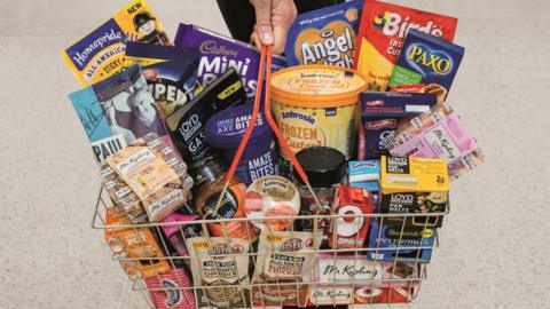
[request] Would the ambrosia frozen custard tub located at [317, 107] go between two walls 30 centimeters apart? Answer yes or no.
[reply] Yes.
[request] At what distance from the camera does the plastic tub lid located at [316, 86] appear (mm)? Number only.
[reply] 1040
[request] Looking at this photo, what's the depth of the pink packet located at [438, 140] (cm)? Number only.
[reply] 95.2
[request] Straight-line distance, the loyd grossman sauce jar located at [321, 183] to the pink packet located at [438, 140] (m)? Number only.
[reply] 0.147
